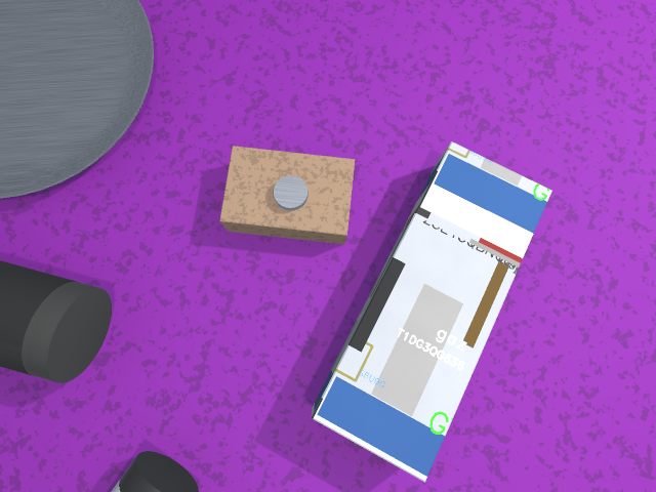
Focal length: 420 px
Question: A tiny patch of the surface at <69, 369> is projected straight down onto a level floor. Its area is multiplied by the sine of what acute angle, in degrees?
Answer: 0

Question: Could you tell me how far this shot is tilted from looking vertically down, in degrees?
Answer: 12

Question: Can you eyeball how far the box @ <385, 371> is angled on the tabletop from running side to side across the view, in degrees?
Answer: 62

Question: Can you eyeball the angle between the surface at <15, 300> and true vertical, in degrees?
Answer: 67

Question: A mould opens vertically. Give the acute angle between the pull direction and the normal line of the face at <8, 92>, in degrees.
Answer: 0

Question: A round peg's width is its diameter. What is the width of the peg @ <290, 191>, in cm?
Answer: 2.3

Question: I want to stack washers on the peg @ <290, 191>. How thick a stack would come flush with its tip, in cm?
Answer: 0.6

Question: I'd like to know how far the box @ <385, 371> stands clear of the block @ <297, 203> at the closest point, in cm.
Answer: 3.2

